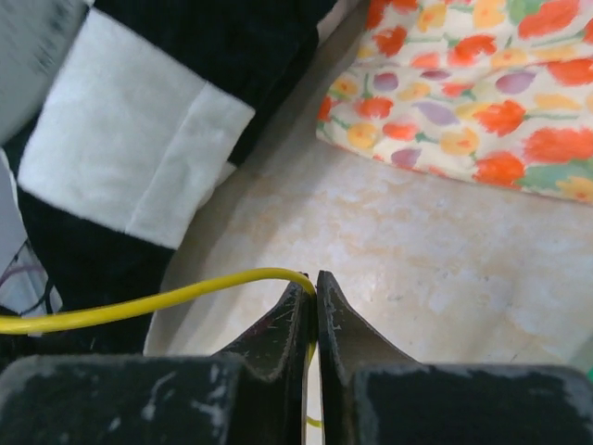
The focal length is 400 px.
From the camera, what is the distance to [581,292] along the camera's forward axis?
0.752ft

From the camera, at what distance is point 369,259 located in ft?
1.049

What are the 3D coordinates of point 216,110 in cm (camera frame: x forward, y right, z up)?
(33.0, -6.4, 9.0)

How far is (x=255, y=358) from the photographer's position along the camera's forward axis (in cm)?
7.5

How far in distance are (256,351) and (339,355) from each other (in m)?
0.016

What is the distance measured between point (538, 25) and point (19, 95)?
421mm

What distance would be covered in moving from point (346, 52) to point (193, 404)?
1.410 feet

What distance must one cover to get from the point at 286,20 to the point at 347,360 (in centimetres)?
32.2

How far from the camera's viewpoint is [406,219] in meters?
0.312

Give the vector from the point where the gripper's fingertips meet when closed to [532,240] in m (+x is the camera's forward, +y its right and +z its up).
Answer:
(0.106, 0.150, 0.009)

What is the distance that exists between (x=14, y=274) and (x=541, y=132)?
743 millimetres

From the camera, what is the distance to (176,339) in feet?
1.349

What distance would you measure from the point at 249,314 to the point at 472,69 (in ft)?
0.931

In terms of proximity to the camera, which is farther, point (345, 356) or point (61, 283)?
point (61, 283)

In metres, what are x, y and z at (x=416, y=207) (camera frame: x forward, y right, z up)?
(0.311, 0.095, 0.012)

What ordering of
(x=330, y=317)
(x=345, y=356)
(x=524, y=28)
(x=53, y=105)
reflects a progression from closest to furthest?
(x=345, y=356), (x=330, y=317), (x=524, y=28), (x=53, y=105)

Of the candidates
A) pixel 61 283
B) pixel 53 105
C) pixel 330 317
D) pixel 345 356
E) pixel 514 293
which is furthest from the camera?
pixel 61 283

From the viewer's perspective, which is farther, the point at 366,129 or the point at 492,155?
the point at 366,129

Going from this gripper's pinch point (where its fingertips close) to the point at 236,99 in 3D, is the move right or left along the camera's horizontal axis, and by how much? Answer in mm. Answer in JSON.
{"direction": "left", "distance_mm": 55}

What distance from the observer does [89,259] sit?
33.5 centimetres

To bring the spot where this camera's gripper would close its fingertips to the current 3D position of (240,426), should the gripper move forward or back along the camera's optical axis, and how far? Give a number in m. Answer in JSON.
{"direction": "back", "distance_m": 0.115}

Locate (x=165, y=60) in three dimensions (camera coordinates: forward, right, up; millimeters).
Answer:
(316, -100, 124)

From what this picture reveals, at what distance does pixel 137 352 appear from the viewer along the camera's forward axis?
0.369 m

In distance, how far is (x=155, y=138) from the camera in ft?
1.071

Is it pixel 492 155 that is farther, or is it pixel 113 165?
pixel 113 165

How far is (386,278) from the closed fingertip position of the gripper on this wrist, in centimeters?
17.0

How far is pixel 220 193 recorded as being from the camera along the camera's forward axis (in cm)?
44.9
